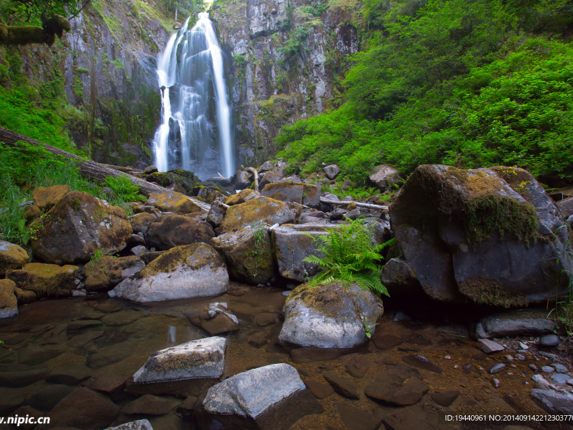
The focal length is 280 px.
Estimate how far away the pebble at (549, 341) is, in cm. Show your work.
Endpoints: (539, 340), (560, 340)
Actual size: about 17.8 cm
Apparent size = 560 - 539 = 21 px
Distance from the camera = focal length * actual size / apparent size = 280 * 17.8 / 21 = 237.3 cm
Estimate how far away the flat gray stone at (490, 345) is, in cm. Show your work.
Endpoints: (477, 340), (502, 350)
Actual size: about 24.4 cm
Apparent size = sqrt((502 - 477)^2 + (350 - 340)^2) = 27 px
Distance from the camera = focal length * actual size / apparent size = 280 * 24.4 / 27 = 253.0 cm
